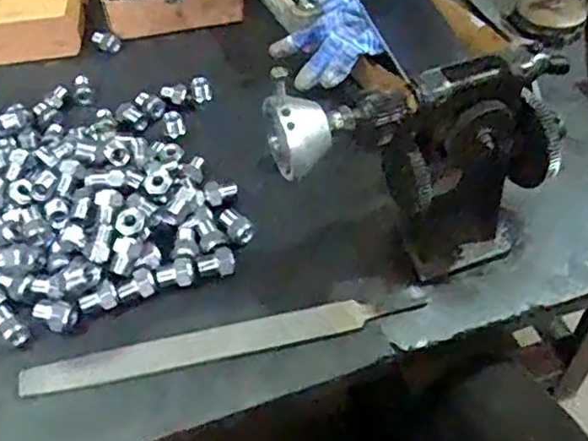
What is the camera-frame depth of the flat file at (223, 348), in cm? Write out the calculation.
Edge pixels: (17, 384), (427, 299)
True size across the line of sight: about 30.9 cm
Apparent size = sqrt((427 - 17)^2 + (384 - 299)^2) = 419 px
Focal length: about 640 px
Depth = focal length * true size / apparent size = 640 * 30.9 / 419 = 47.2 cm
